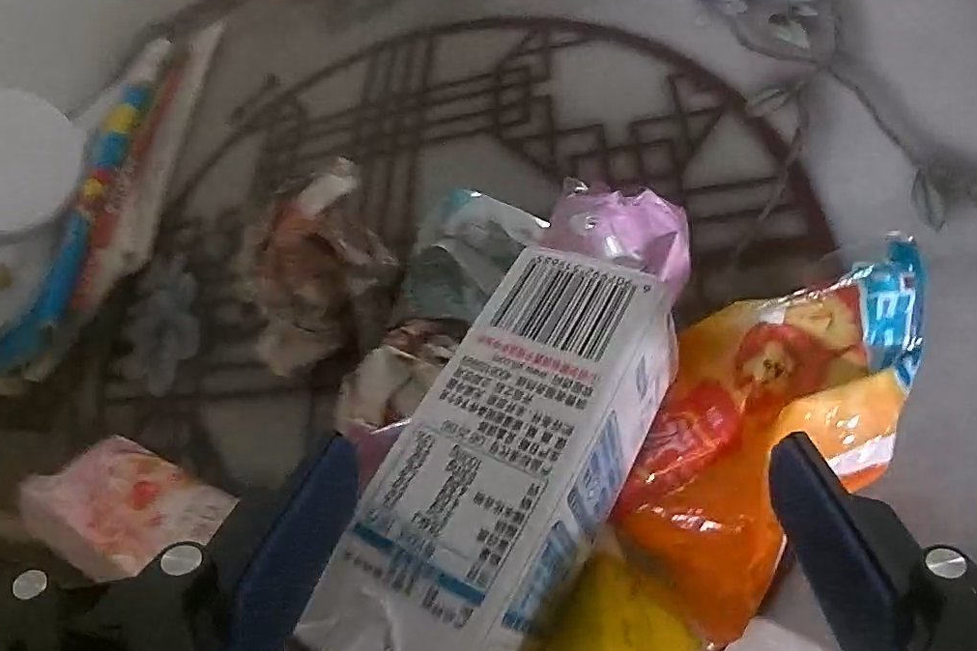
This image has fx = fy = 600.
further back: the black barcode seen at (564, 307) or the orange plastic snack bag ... The orange plastic snack bag
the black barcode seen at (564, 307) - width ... 2.6 centimetres
